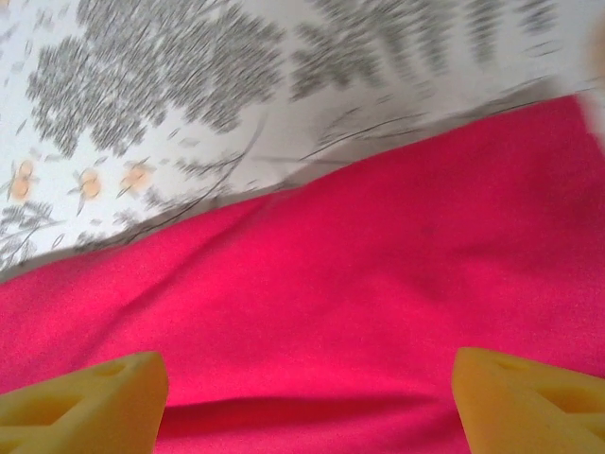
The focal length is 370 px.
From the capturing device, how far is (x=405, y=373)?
158 millimetres

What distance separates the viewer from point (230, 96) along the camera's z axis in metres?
0.175

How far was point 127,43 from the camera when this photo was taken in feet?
0.604

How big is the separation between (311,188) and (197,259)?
6.5cm

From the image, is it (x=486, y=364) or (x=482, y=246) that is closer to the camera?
(x=486, y=364)

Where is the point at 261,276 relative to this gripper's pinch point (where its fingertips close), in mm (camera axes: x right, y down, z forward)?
(-21, -13, 74)

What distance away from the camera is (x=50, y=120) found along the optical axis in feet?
0.650

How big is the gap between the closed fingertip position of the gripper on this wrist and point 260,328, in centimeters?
8.1

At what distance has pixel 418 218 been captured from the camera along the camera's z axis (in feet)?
0.497

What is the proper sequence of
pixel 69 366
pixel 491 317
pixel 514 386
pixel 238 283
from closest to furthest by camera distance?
pixel 514 386, pixel 491 317, pixel 238 283, pixel 69 366

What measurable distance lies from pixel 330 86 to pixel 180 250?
0.103 metres

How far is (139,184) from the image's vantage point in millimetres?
189

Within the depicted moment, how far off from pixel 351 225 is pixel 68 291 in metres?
0.154

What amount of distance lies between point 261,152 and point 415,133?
0.070m

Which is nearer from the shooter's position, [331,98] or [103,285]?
[331,98]

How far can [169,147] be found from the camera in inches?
7.23

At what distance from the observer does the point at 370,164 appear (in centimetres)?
15.3

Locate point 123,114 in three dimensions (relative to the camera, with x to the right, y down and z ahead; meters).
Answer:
(-0.093, -0.057, 0.188)

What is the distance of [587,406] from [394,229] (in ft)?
0.302

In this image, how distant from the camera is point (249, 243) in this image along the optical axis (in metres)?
0.167

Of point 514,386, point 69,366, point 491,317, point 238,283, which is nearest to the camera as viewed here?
point 514,386

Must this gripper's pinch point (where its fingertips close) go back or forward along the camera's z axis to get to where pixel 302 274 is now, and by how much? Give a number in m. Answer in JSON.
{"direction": "forward", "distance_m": 0.070}

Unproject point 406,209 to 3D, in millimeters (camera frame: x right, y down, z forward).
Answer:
(41, -7, 152)

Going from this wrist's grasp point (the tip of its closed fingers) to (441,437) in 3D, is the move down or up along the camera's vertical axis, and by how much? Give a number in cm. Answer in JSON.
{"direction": "down", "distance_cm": 5.2}

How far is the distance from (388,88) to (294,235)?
0.076 m

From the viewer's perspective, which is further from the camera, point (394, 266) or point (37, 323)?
point (37, 323)

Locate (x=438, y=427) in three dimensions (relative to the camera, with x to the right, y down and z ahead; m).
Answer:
(0.056, 0.084, 0.153)
